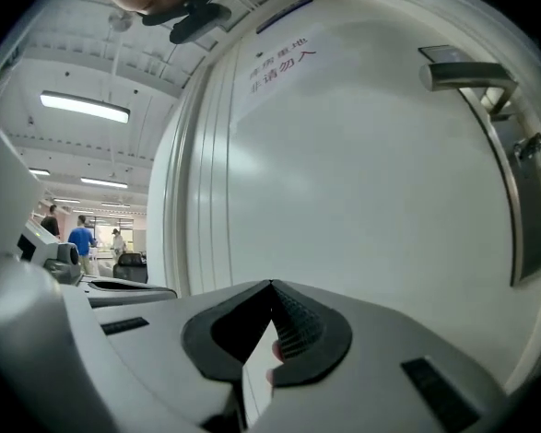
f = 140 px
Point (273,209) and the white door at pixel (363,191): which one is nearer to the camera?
white door at pixel (363,191)

